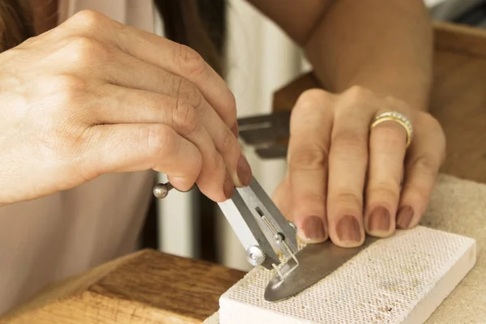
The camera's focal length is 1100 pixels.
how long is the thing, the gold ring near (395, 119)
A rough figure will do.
around 0.02 metres
